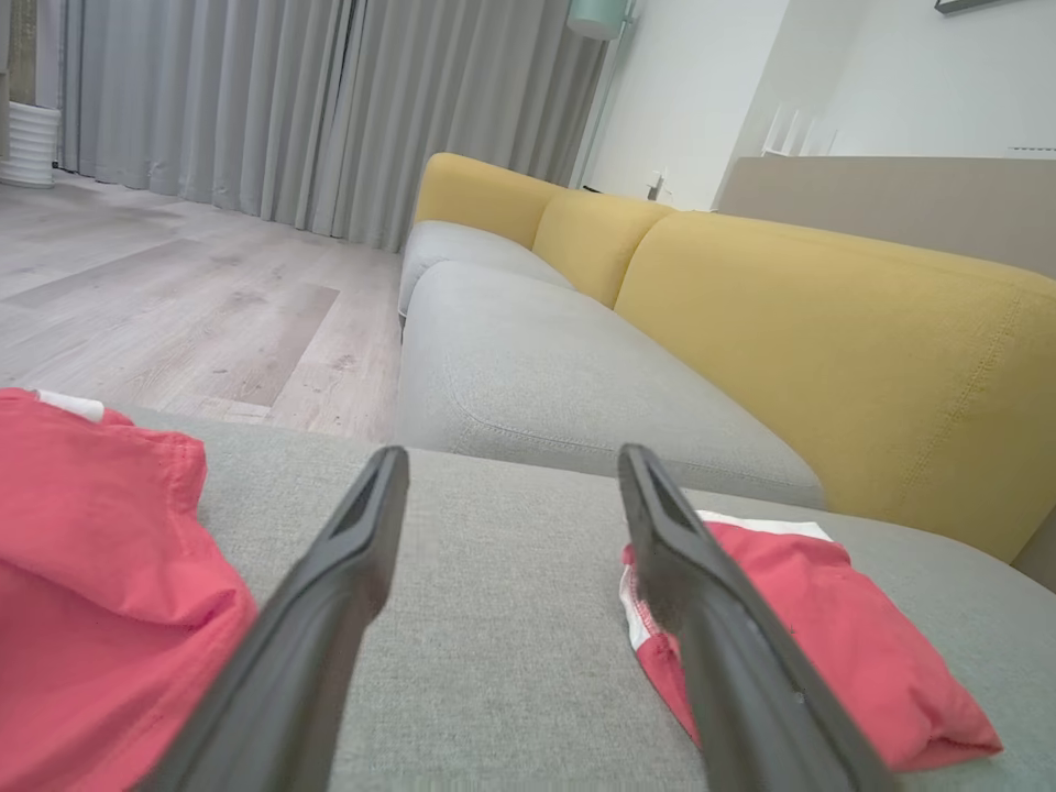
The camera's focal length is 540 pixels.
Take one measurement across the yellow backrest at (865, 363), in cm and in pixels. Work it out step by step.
True size ≈ 40.5 cm
Opposite edges: (827, 495), (900, 246)
Size in pixels = √((900 - 827)² + (495 - 246)²) = 259 px
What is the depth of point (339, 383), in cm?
138.1
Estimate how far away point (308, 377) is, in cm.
136.3
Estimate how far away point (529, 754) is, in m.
0.20
